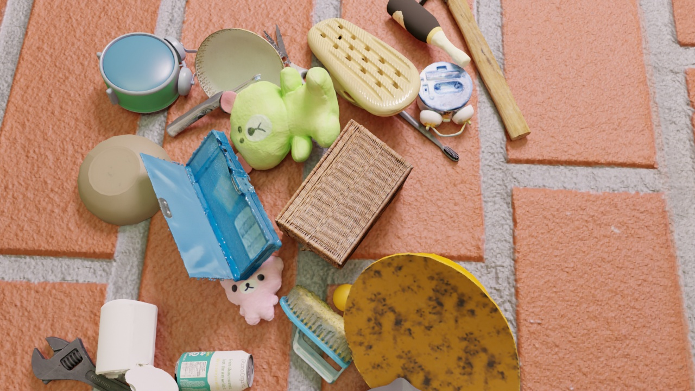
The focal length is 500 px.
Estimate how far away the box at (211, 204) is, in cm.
70.9
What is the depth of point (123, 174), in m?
0.77
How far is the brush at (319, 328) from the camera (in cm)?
71.6
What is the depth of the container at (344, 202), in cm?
73.7
